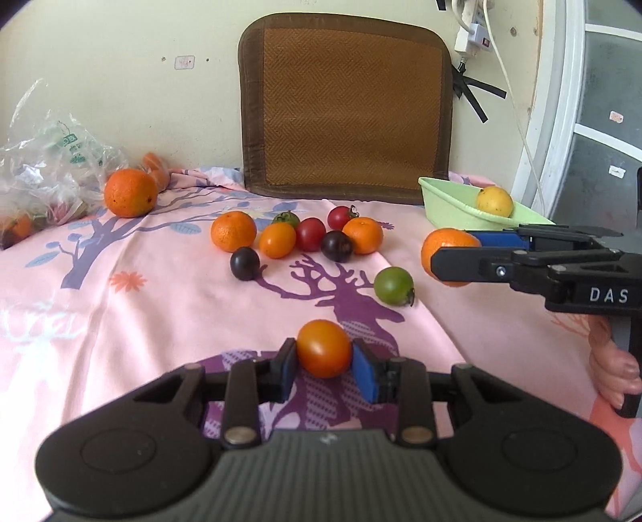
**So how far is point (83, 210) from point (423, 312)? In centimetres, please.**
Somewhere around 42.5 centimetres.

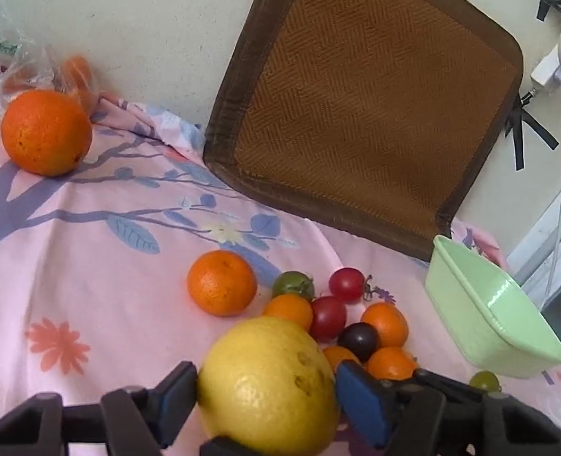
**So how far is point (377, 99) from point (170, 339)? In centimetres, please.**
Somewhere around 38.3 centimetres.

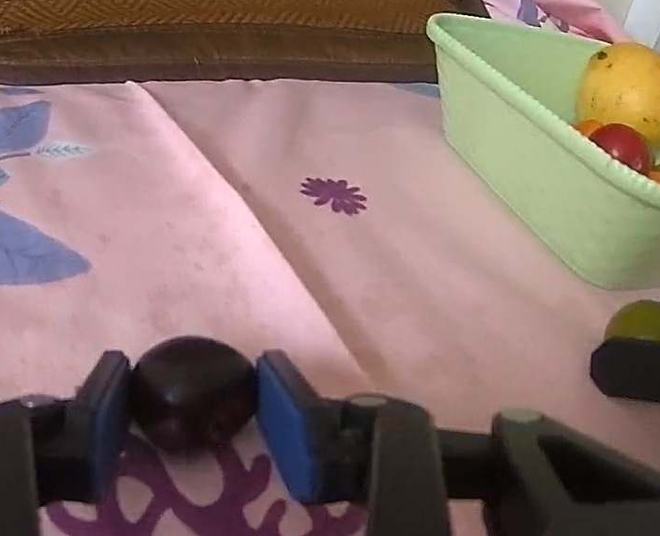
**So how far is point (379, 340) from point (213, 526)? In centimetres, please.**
Somewhere around 8.1 centimetres.

